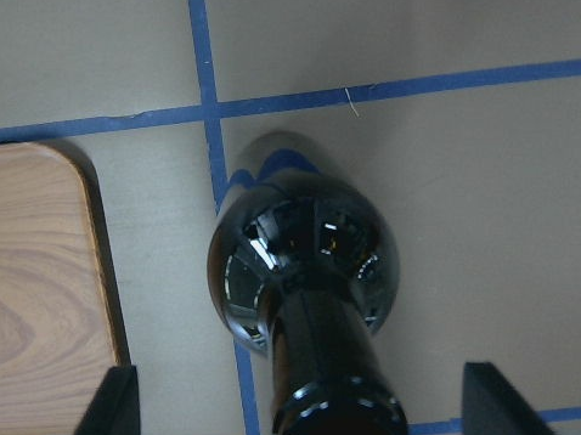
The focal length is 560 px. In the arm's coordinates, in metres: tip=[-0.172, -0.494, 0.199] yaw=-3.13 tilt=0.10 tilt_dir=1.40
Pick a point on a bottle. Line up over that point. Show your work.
Bottle: at (303, 263)
Going straight down, the gripper lands at: (278, 202)
Offset right in the image ~ 0.003 m
Offset up in the image ~ 0.024 m, ignoring height (the point only appears below the landing spot because of the viewpoint)
Image right, in the arm's axes = (cos(yaw), sin(yaw)) = (cos(-3.13), sin(-3.13)) = (-1.000, -0.012)
Image up, in the arm's axes = (-sin(yaw), cos(yaw)) = (0.012, -1.000)
Move = offset right * image right + offset up * image up = 0.003 * (-1.000, -0.012) + 0.024 * (0.012, -1.000) = (-0.003, -0.024) m
Target = tip + move = (-0.172, -0.494) + (-0.003, -0.024) = (-0.175, -0.518) m
Length of the move = sqrt((-0.003)**2 + (-0.024)**2) = 0.024 m
Lined up before moving (within 0.02 m)? 0.024 >= 0.02, so no
